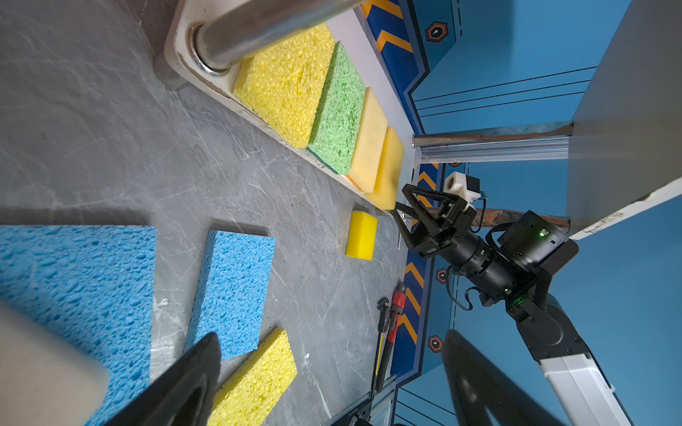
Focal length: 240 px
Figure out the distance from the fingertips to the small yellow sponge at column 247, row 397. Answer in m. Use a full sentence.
The distance from the fingertips to the small yellow sponge at column 247, row 397 is 0.245 metres.
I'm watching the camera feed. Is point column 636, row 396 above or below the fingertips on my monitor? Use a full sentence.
Point column 636, row 396 appears below the fingertips in the photo.
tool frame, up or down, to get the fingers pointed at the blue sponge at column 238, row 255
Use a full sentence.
In gripper coordinates, the vertical direction toward the blue sponge at column 238, row 255 is down.
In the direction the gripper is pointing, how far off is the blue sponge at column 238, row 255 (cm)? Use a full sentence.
The approach depth from the fingertips to the blue sponge at column 238, row 255 is about 14.0 centimetres.
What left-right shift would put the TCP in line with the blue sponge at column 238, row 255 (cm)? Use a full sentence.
The TCP must translate sideways to align with the blue sponge at column 238, row 255, by 9.4 centimetres left.
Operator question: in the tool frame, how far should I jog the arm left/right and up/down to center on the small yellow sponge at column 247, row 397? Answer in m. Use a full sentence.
To center the small yellow sponge at column 247, row 397 on the tool axis, the gripper moves 0.093 metres left and 0.208 metres down.
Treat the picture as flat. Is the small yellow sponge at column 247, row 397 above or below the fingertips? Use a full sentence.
The small yellow sponge at column 247, row 397 appears below the fingertips in the picture.
